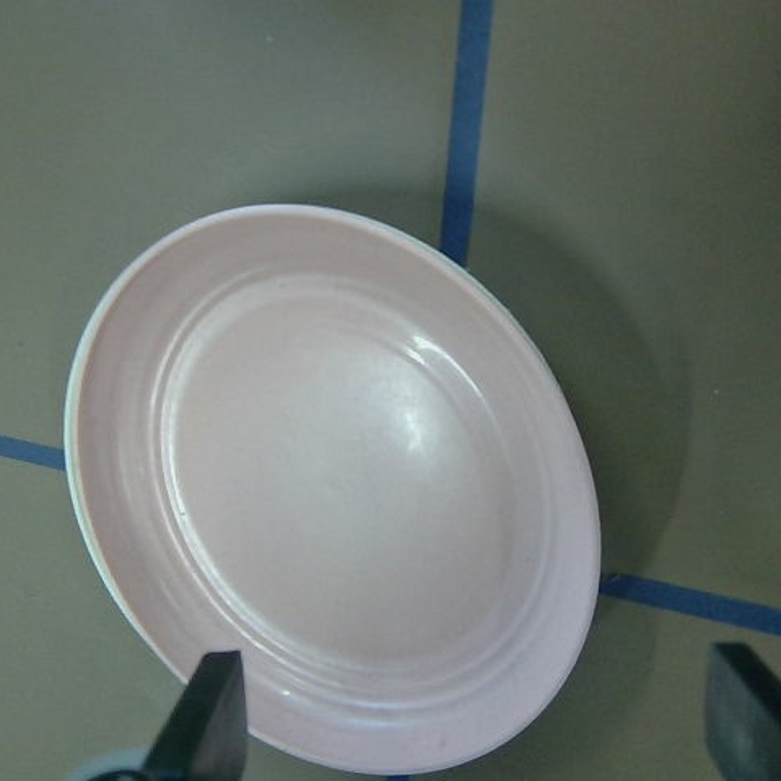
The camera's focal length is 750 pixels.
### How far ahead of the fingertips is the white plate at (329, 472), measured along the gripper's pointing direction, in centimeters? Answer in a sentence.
The forward offset of the white plate at (329, 472) from the gripper's fingertips along the approach axis is 12.2 cm.

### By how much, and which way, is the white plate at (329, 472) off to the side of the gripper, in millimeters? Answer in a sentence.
Compared with the fingertips, the white plate at (329, 472) sits off to the side by 44 mm left.

